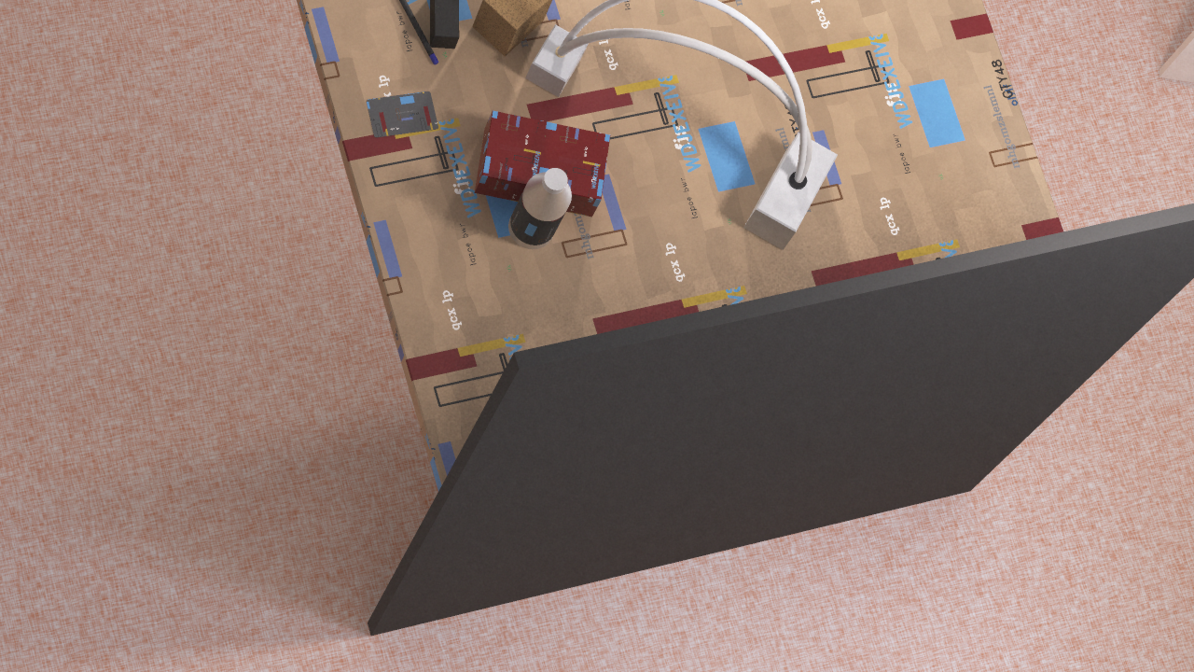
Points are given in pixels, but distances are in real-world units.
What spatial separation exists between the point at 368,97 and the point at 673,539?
0.818 metres

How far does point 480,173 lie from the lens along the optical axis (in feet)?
13.968

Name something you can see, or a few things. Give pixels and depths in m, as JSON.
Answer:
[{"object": "card", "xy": [402, 114], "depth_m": 4.305}, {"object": "box", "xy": [540, 152], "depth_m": 4.262}]

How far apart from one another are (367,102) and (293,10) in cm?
75.5

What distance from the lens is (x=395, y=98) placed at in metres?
4.311

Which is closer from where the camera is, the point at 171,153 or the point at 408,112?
the point at 408,112

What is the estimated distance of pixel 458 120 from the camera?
4.319 m

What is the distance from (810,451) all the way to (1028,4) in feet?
3.824

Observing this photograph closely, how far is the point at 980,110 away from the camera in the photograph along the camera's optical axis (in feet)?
14.702

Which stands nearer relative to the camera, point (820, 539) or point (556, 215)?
point (556, 215)

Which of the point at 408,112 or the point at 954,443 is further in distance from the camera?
the point at 954,443

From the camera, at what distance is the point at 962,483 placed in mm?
4908

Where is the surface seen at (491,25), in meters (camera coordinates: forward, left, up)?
(4.327, 0.138, 0.404)

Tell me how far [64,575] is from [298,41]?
0.901 metres

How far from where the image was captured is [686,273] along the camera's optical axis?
14.148ft

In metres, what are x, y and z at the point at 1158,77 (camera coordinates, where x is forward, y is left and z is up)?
(5.281, -0.891, 0.410)

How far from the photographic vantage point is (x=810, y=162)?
14.062 feet

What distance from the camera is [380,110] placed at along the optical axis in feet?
14.110
